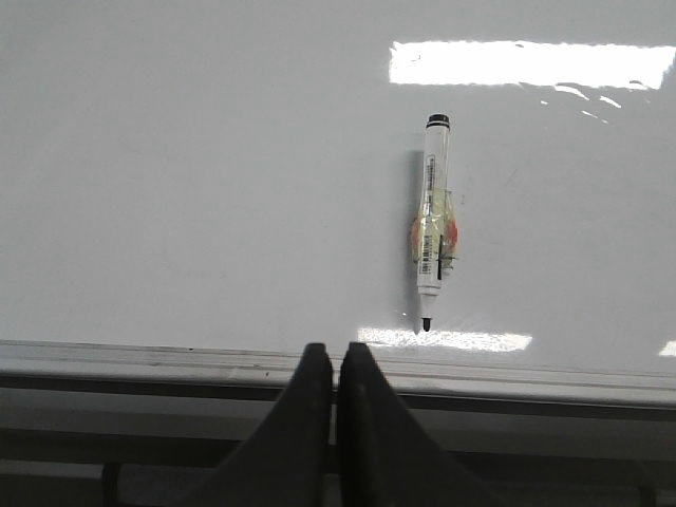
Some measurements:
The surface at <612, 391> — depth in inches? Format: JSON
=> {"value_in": 12.6}
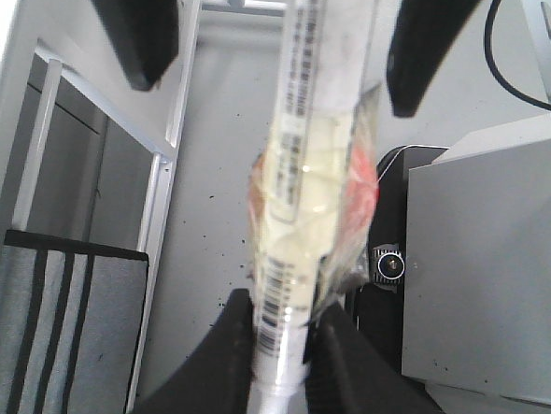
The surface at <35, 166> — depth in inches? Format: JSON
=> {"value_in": 13.9}
